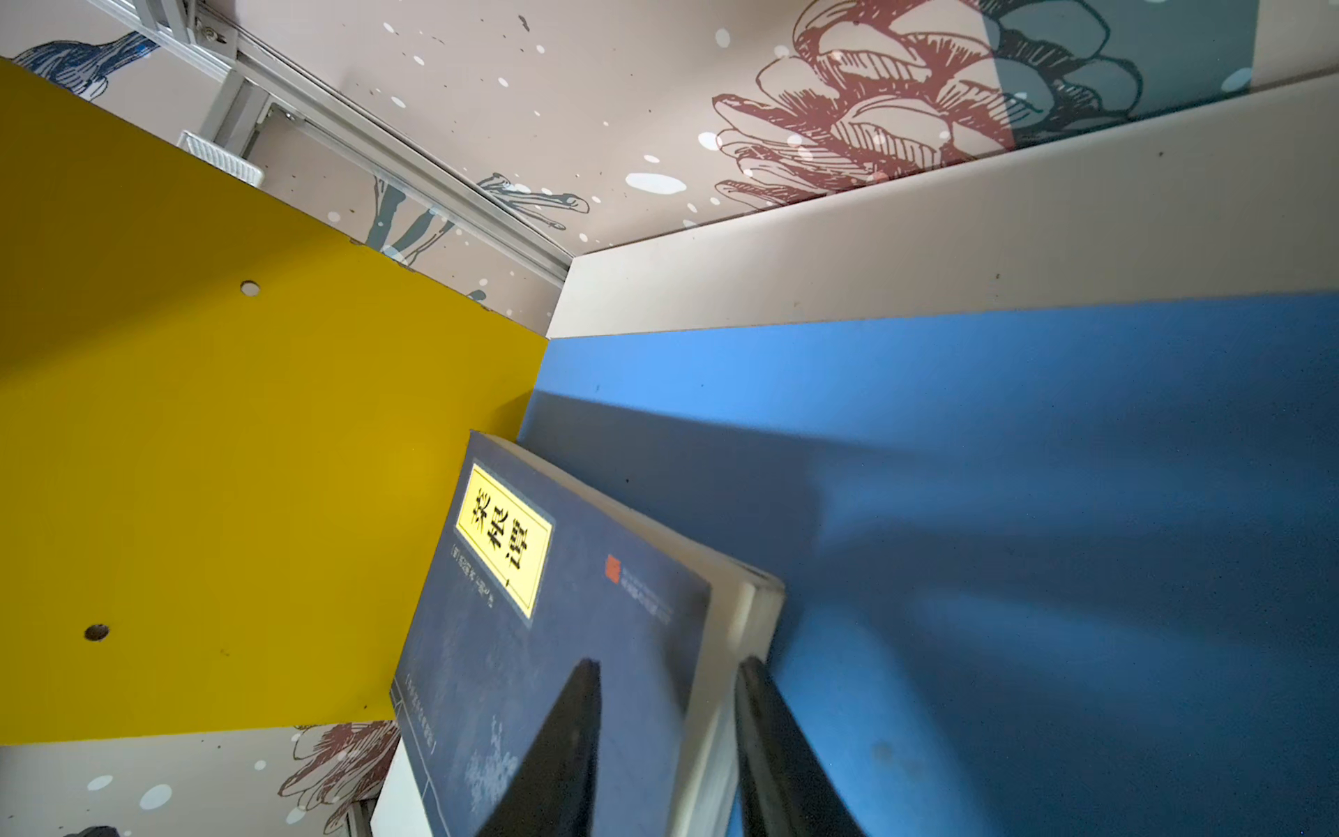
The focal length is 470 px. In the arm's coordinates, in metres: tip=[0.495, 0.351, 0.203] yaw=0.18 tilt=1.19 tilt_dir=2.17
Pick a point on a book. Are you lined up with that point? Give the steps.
Book: pixel (560, 582)
Spot straight below the gripper: (682, 681)
Gap right in the picture ≈ -0.051 m
Gap up in the picture ≈ 0.028 m
Picture right, in the arm's axes = (cos(yaw), sin(yaw)) = (cos(0.18), sin(0.18)) = (0.984, 0.179)
Picture up, in the arm's axes = (-sin(yaw), cos(yaw)) = (-0.179, 0.984)
Move = gap right × picture right + gap up × picture up = -0.051 × (0.984, 0.179) + 0.028 × (-0.179, 0.984) = (-0.055, 0.018) m
Goal = tip + move = (0.495, 0.351) + (-0.055, 0.018) = (0.440, 0.369) m
Length of the move = √((-0.055)² + 0.018²) = 0.058 m
Lined up (within 0.02 m)? 0.058 ≥ 0.02, so no
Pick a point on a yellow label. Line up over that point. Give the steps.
Yellow label: pixel (499, 524)
Spot straight below the gripper: (682, 681)
Gap right in the picture ≈ -0.101 m
Gap up in the picture ≈ 0.057 m
Picture right, in the arm's axes = (cos(yaw), sin(yaw)) = (cos(0.18), sin(0.18)) = (0.984, 0.179)
Picture up, in the arm's axes = (-sin(yaw), cos(yaw)) = (-0.179, 0.984)
Move = gap right × picture right + gap up × picture up = -0.101 × (0.984, 0.179) + 0.057 × (-0.179, 0.984) = (-0.110, 0.038) m
Goal = tip + move = (0.495, 0.351) + (-0.110, 0.038) = (0.385, 0.389) m
Length of the move = √((-0.110)² + 0.038²) = 0.116 m
Already lined up (within 0.02 m)? 0.116 ≥ 0.02, so no
